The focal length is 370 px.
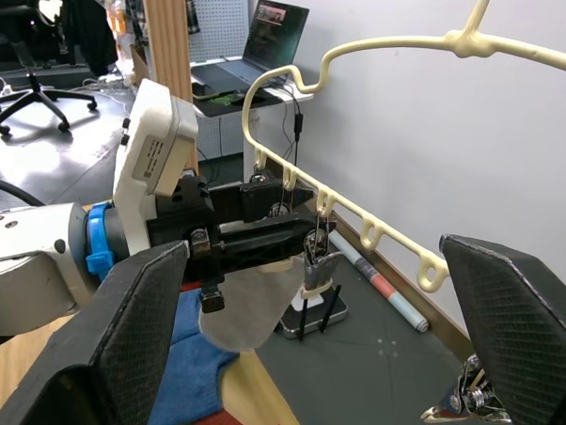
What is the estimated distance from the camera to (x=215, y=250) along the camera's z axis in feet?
0.560

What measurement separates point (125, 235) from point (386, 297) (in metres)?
1.175

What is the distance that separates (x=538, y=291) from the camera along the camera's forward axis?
0.221 feet

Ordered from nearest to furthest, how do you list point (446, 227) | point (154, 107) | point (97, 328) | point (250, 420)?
point (97, 328) → point (154, 107) → point (250, 420) → point (446, 227)

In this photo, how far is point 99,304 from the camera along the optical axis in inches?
2.68

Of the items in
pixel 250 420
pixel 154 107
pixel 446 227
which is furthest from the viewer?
pixel 446 227

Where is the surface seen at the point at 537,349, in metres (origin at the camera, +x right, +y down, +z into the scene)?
(0.047, 0.025, 0.066)

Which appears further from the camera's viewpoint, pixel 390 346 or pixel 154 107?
pixel 390 346

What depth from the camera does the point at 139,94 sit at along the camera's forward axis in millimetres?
150

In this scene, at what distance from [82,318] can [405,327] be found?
122.4cm

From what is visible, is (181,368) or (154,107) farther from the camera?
(181,368)

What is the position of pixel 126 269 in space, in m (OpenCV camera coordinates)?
(-0.034, 0.012, 0.079)

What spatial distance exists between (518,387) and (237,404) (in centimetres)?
32.0

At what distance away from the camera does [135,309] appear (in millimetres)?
69

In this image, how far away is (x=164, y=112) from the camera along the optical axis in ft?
0.445

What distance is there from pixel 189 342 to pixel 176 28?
34.7 cm

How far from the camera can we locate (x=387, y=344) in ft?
3.641

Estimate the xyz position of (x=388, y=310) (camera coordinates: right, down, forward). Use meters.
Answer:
(0.349, 0.323, 1.206)

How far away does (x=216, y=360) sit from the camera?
1.199 ft

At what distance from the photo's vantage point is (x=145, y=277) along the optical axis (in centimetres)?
7.6

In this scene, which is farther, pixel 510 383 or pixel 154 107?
pixel 154 107

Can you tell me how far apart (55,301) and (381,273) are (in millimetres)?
1219
